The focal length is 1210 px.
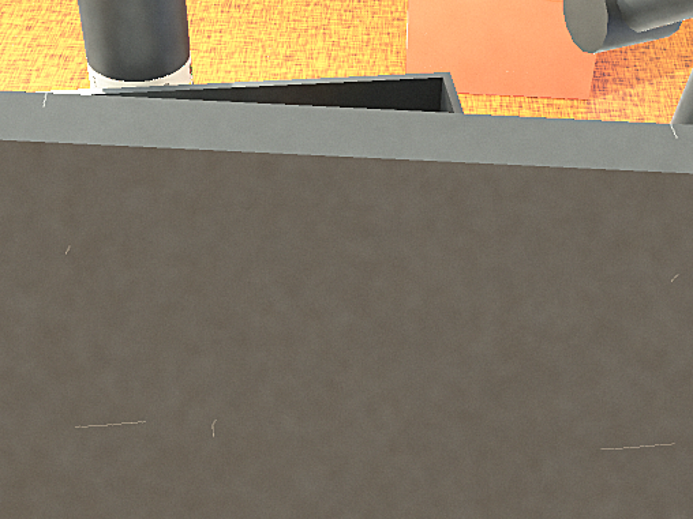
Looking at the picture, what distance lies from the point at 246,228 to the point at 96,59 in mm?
758

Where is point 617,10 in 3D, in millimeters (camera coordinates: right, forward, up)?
(190, 841, 175)

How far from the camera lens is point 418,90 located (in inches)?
39.94

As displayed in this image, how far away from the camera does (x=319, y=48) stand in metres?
2.52

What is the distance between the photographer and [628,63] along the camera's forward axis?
98.63 inches

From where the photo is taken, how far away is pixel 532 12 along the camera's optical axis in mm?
2274

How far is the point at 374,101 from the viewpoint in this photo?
1017 mm

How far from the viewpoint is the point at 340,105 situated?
3.331 ft

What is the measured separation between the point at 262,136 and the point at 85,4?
746 mm

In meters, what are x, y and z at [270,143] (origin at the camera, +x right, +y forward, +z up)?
(-0.018, 0.287, 0.027)

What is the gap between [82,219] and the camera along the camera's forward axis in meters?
0.30

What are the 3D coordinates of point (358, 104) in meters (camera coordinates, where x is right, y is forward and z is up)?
(0.010, 1.016, 0.130)

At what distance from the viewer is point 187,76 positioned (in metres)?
1.05

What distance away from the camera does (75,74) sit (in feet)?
7.98
